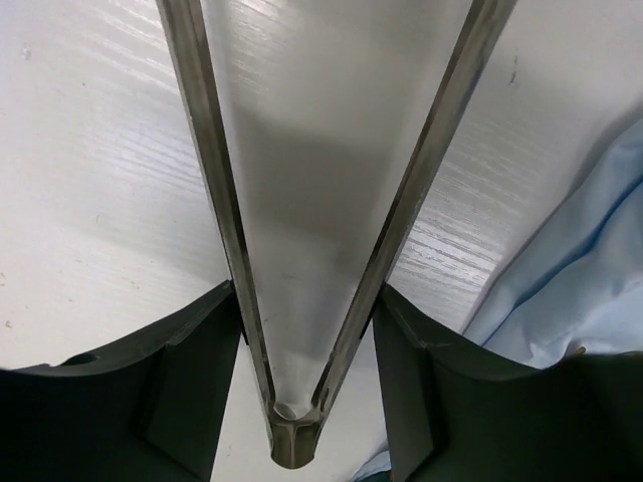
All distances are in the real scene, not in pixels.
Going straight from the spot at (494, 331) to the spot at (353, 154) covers 9 cm.
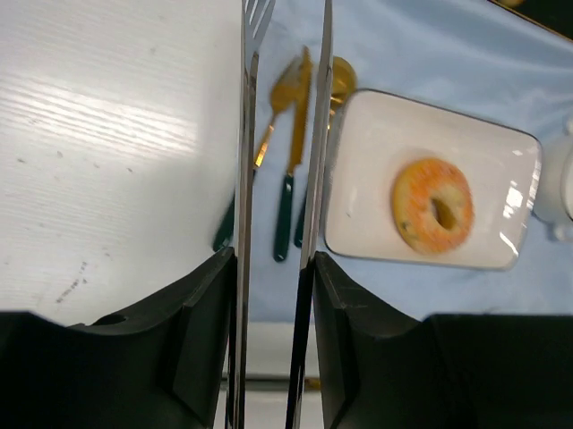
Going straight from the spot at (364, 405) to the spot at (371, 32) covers 35 cm.
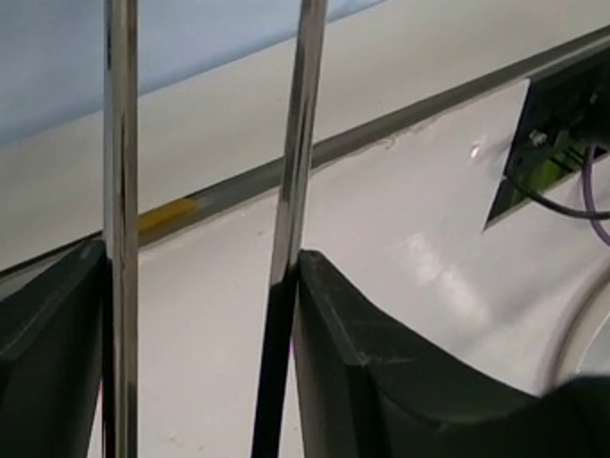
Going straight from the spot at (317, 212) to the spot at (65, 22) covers 19 cm.
